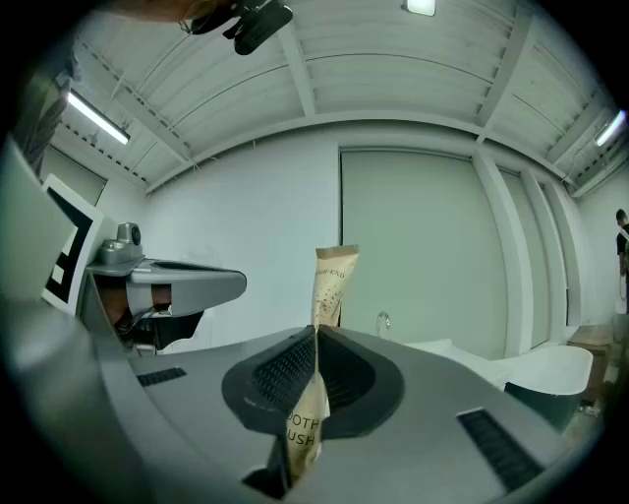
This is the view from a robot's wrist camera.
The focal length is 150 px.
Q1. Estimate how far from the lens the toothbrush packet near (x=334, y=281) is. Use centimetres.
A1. 12.7

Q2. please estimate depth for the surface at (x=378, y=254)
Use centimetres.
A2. 100.1

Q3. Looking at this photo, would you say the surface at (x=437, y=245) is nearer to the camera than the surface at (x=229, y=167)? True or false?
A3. true

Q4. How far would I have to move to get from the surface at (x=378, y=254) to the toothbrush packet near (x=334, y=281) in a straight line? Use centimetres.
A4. 97.3

